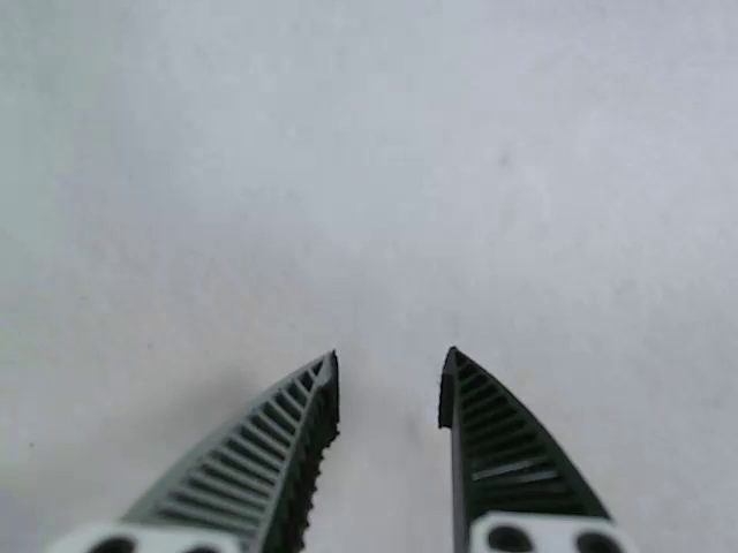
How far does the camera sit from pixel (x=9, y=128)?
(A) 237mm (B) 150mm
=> B
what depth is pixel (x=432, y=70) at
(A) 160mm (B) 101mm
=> A
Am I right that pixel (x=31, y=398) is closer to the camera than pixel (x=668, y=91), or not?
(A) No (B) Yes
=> B
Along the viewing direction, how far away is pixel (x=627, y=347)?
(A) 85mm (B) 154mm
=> B
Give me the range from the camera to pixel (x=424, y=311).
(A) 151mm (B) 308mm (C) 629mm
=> A
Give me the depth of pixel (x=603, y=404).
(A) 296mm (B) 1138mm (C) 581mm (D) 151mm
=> D
